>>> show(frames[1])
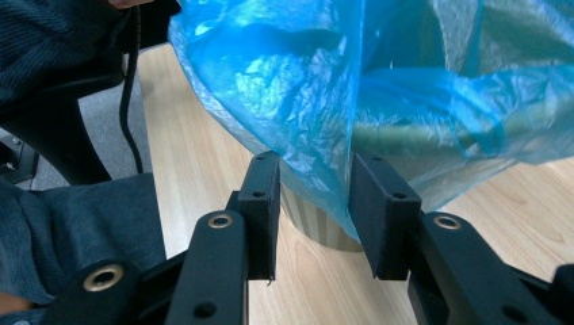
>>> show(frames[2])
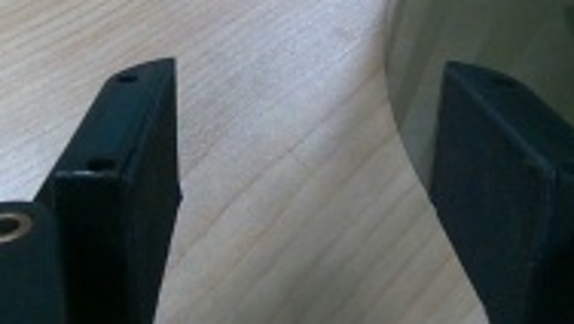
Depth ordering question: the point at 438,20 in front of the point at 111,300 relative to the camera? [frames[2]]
No
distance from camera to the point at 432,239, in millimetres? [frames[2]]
164
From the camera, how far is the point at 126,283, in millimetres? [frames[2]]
78
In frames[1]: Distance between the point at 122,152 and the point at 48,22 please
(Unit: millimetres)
1001
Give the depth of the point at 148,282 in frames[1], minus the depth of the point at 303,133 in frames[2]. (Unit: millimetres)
-109
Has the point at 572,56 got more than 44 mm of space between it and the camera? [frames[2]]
Yes
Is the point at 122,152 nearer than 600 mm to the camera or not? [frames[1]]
No
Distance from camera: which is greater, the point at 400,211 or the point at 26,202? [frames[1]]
point at 26,202
